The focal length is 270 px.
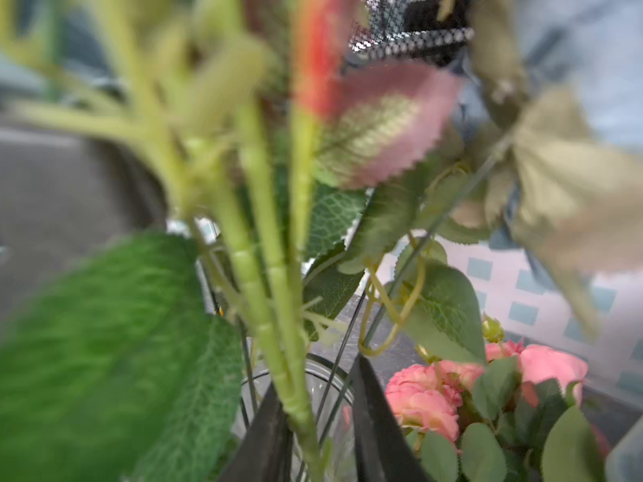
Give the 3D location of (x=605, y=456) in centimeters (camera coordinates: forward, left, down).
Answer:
(20.9, -21.2, 15.0)

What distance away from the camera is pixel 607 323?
0.330 meters

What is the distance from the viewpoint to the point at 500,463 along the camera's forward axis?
221mm

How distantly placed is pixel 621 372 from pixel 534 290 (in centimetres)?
12.6

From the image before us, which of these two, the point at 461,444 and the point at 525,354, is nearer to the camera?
the point at 461,444

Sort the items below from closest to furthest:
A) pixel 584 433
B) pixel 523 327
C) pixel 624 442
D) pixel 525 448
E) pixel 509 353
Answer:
1. pixel 624 442
2. pixel 584 433
3. pixel 525 448
4. pixel 509 353
5. pixel 523 327

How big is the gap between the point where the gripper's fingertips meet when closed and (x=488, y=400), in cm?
26.4

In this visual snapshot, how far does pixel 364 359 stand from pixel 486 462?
0.230 metres

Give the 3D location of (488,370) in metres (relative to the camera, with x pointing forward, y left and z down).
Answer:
(0.284, -0.173, 0.125)

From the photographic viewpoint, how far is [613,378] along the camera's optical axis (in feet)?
1.137

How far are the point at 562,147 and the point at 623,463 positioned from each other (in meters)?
0.241

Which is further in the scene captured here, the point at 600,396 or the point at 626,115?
the point at 600,396

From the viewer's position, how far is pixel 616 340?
33.2 centimetres

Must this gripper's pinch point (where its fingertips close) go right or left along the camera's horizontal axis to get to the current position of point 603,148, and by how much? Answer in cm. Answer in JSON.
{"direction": "right", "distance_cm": 5.1}

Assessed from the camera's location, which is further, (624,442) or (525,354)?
(525,354)

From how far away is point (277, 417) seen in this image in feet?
0.241

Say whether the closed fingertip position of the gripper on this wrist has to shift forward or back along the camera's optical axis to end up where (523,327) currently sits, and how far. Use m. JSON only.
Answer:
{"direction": "forward", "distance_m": 0.296}

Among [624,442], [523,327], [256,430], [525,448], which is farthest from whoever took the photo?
[523,327]

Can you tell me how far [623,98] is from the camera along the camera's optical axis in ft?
0.149

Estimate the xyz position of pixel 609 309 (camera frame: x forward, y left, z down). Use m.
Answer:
(0.323, -0.339, 0.075)

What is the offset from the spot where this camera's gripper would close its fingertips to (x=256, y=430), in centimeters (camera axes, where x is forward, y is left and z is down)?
(-3.0, 1.5, -0.5)

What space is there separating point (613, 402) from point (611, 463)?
0.207 m

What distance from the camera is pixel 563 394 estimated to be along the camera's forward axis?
238 mm

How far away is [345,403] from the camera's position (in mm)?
137

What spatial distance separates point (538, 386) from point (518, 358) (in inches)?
1.59

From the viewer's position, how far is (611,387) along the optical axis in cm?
33.7

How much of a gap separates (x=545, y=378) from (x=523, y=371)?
21mm
